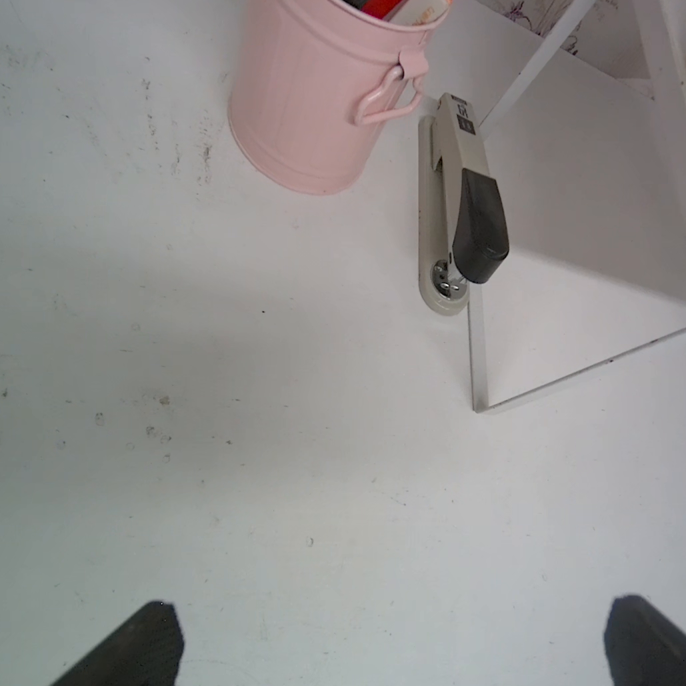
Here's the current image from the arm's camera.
Someone wants to drag the pink pen cup at pixel (313,103) to the stapler at pixel (461,199). Do they drag it right or left in the picture? right
In which vertical direction, as seen in the image, should the gripper move to get farther from the pink pen cup at pixel (313,103)? down
Would 25 centimeters of travel straight ahead put the fingertips further forward than the pink pen cup at pixel (313,103)? Reply YES or NO. YES
